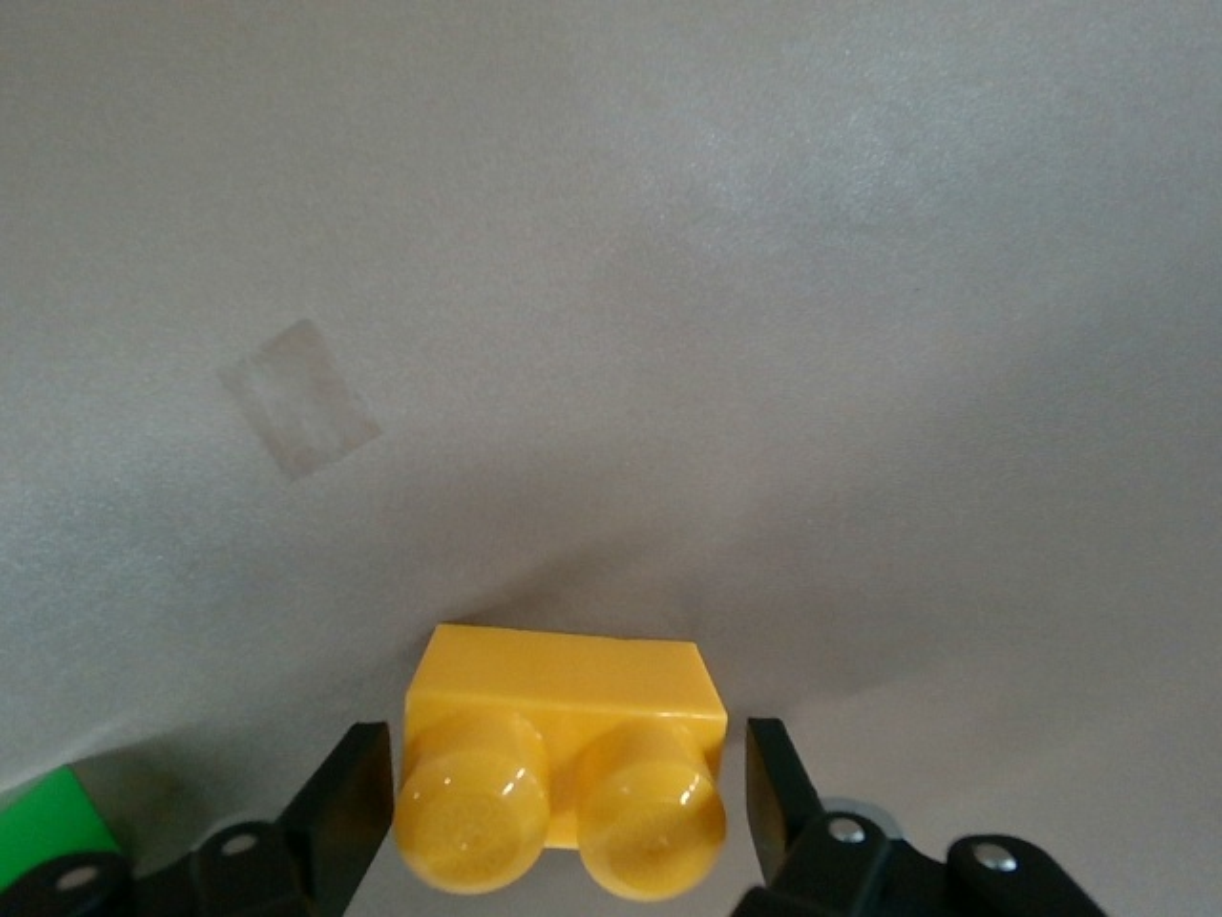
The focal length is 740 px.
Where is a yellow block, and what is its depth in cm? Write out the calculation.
Location: (545, 740)
Edge pixels: (406, 755), (714, 778)
Size in the image = sqrt((714 - 406)^2 + (778 - 755)^2) = 309 px
Real size: about 5.7 cm
Depth = focal length * real size / size in the image = 740 * 5.7 / 309 = 13.7 cm
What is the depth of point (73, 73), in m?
0.151
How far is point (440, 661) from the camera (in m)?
0.151
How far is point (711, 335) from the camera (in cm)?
16.9
